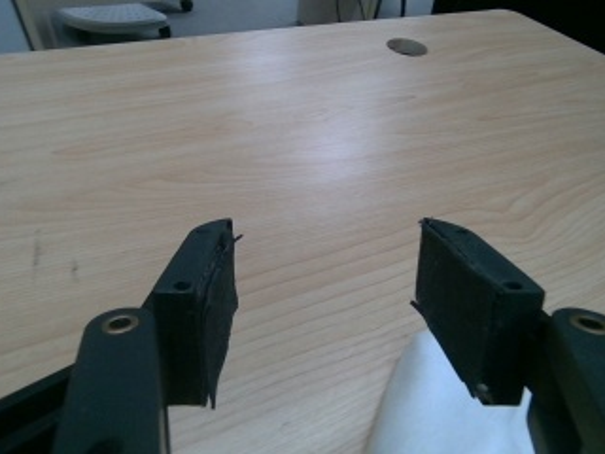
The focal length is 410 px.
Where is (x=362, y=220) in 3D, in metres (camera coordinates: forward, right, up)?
(0.281, 0.040, 0.005)

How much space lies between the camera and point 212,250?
0.084 metres

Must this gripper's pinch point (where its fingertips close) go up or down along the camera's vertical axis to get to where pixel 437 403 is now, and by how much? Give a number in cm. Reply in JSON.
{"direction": "down", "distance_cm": 7.0}

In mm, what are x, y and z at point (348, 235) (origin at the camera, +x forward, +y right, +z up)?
(270, 30, -6)

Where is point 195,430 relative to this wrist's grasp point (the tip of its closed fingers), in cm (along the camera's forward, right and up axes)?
(6.5, -5.2, -8.3)

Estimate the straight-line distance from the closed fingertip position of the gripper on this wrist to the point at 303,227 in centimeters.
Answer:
15.7

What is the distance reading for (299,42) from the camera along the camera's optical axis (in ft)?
1.543

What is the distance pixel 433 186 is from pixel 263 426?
0.212m

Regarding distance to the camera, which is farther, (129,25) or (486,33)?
(129,25)

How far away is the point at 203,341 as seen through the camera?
72mm

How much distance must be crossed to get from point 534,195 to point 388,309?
169 mm

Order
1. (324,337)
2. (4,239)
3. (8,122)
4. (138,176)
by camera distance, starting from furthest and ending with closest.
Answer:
(8,122) > (138,176) > (4,239) > (324,337)

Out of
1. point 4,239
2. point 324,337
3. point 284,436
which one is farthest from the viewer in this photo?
point 4,239

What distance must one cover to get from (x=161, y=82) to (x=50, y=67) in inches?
4.38

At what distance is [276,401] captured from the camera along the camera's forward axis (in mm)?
192

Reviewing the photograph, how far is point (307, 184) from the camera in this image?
300mm

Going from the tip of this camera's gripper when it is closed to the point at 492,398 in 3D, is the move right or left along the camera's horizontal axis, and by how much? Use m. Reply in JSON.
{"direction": "right", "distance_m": 0.031}

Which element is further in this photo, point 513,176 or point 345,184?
point 513,176

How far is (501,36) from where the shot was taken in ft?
1.786

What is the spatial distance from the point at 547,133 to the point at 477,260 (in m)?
0.370

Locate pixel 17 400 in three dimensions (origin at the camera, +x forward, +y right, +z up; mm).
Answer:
(59, -43, -26)

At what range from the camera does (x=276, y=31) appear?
0.487 metres

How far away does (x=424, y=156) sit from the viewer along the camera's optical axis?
34.0 cm

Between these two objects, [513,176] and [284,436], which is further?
[513,176]

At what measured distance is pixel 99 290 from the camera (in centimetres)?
22.2

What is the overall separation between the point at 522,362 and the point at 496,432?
12.3 centimetres

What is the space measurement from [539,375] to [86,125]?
1.141 ft
